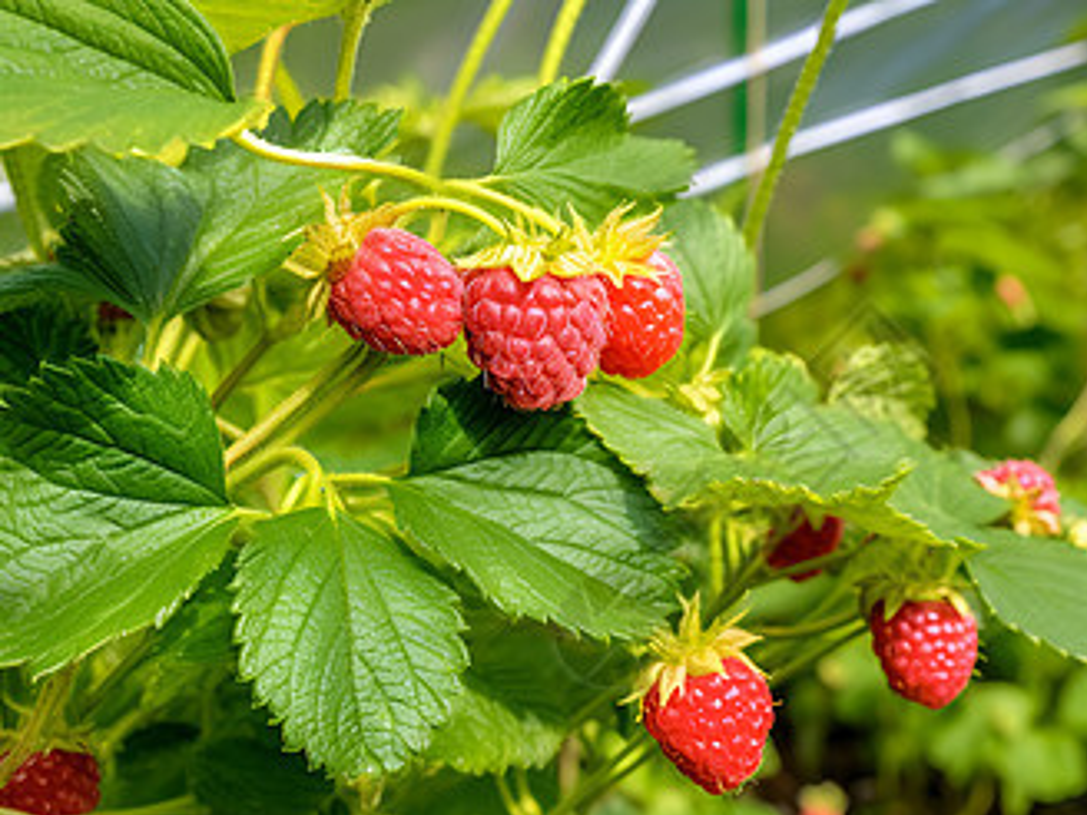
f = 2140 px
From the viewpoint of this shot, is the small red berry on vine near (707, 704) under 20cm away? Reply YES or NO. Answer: NO
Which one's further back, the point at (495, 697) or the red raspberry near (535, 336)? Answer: The point at (495, 697)
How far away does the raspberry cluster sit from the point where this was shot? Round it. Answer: Approx. 30cm
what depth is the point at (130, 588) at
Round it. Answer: Approx. 29cm
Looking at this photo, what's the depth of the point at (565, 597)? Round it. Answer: Approx. 31cm
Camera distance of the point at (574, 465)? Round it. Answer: Approx. 32cm
